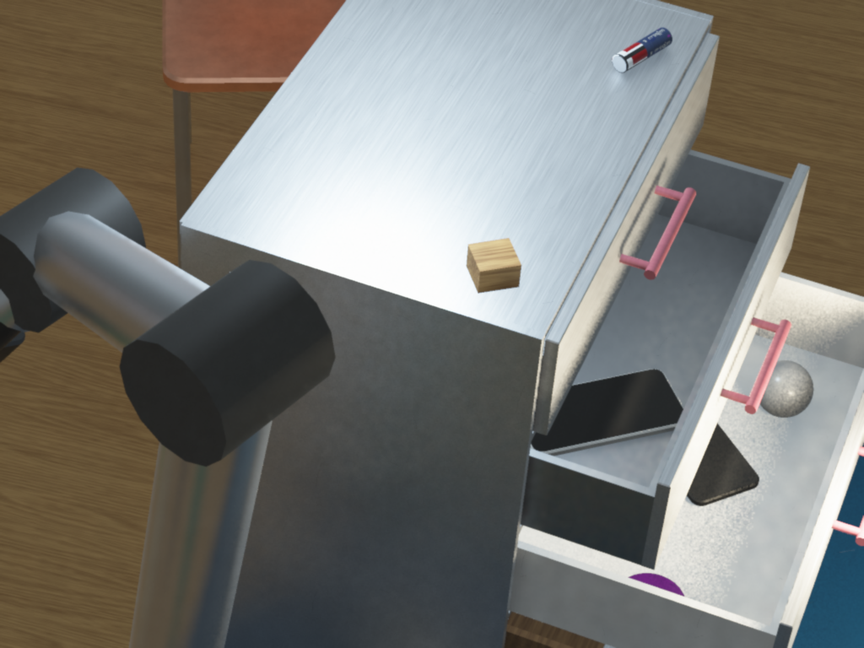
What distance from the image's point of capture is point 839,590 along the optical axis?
234.7 cm

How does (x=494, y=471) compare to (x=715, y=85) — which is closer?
(x=494, y=471)

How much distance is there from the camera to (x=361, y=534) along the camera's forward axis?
197.0 cm

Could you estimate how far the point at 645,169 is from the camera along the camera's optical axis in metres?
1.90

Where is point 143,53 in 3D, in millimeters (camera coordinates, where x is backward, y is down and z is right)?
(-4441, -556, -594)

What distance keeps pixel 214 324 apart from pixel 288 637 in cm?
72.7

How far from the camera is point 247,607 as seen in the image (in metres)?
2.11

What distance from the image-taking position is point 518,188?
1855 millimetres

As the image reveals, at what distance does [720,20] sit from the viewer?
15.227 feet

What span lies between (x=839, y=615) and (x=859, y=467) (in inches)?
8.84

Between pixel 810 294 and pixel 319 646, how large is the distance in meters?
0.61

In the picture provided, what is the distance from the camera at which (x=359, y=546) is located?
1.98 m

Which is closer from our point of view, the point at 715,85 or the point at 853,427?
the point at 853,427

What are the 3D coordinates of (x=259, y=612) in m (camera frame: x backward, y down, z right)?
(-2.110, 0.283, -0.169)

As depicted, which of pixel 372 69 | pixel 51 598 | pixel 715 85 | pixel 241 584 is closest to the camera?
pixel 372 69

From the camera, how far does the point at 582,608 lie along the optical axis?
194.2 centimetres

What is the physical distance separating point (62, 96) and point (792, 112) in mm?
1482
